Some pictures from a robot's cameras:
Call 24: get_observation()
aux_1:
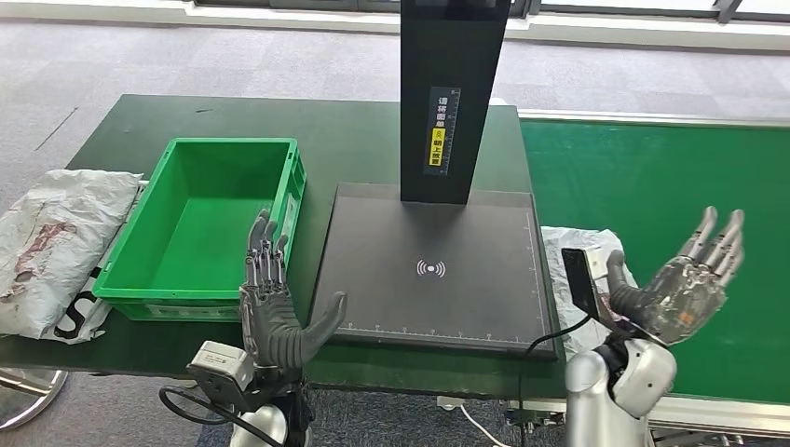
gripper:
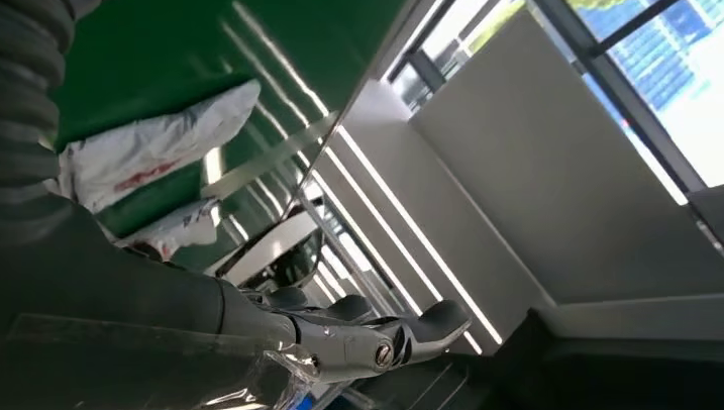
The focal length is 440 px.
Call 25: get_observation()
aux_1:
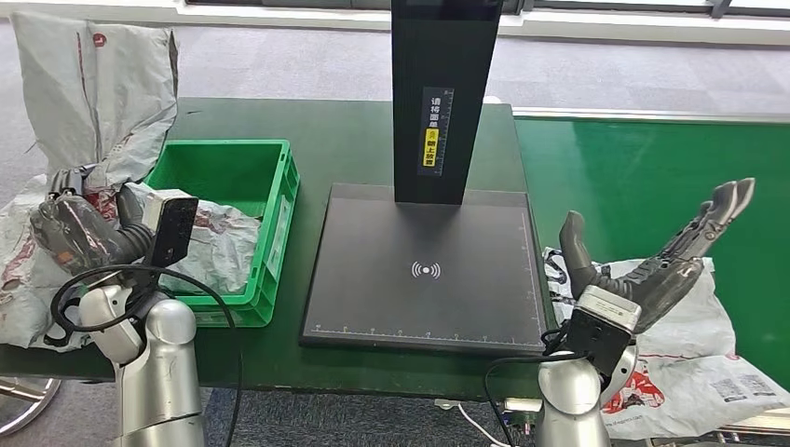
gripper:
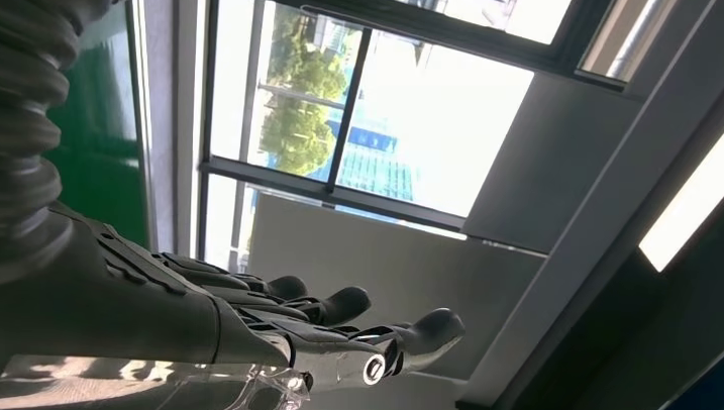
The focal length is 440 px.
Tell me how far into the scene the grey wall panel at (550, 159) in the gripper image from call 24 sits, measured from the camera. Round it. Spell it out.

two hundred thirty-two centimetres

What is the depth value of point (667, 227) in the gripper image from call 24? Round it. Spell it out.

two hundred six centimetres

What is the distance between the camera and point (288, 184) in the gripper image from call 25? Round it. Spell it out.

two hundred thirty-four centimetres

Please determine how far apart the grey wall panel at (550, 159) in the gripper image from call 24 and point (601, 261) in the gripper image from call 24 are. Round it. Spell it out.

sixty-five centimetres

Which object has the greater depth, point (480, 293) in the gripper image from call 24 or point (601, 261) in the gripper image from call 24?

point (480, 293) in the gripper image from call 24

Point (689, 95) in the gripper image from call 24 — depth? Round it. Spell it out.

one hundred eighty centimetres

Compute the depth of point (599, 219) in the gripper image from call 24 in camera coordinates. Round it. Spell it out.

two hundred thirty centimetres

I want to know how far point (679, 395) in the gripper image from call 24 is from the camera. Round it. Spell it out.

two hundred sixteen centimetres

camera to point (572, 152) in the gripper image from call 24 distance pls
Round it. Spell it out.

two hundred twenty-one centimetres

